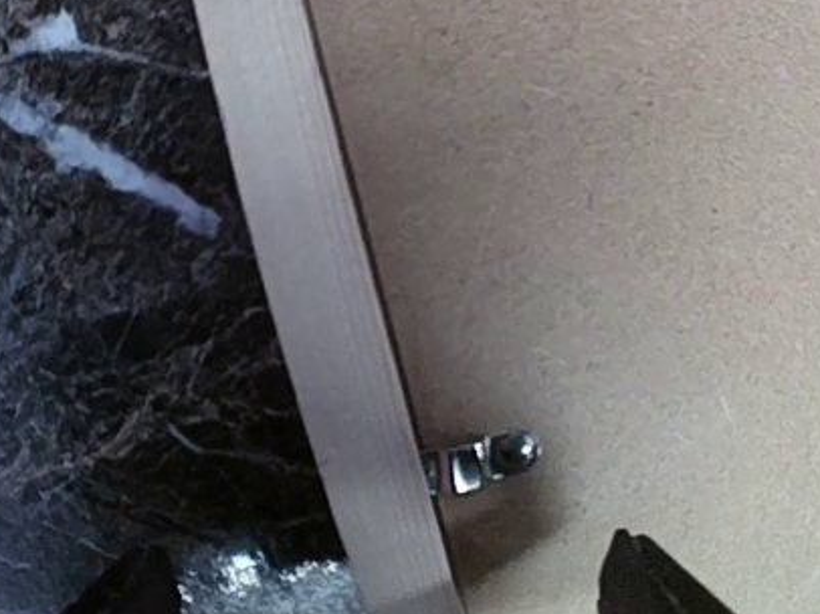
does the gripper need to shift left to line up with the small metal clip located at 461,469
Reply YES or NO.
NO

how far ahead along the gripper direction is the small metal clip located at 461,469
0.021 m

